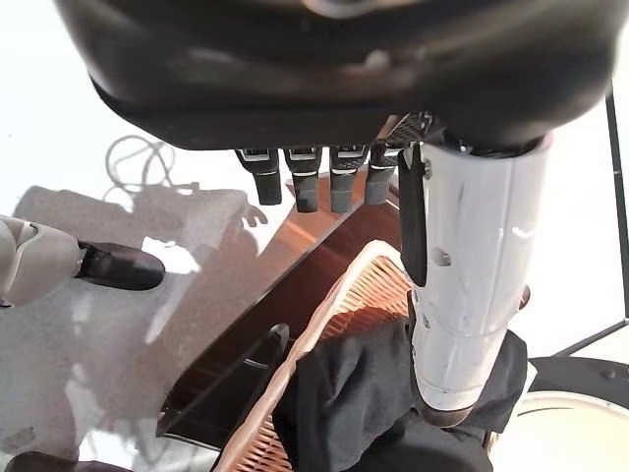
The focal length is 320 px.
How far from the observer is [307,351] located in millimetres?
224

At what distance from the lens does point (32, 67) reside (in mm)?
448

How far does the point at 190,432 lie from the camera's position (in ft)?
1.384

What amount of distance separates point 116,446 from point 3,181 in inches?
16.14

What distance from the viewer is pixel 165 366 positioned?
513mm

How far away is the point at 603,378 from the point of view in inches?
16.71

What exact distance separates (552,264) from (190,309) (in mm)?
813

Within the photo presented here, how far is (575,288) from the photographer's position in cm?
76.4

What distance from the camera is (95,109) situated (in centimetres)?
48.4

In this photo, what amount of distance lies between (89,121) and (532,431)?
785mm

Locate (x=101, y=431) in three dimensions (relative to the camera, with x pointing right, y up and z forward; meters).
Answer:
(-0.323, -0.292, 0.465)

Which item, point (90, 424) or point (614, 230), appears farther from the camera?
point (614, 230)

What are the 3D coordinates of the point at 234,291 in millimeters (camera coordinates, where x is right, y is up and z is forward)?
(-159, -108, 575)

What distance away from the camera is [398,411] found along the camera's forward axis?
0.215m

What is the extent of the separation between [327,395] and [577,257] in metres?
0.792

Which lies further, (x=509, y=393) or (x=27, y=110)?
(x=27, y=110)

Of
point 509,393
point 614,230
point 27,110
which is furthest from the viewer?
point 614,230

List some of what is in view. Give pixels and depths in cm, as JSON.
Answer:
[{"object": "garment", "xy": [364, 392], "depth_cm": 21.1}]
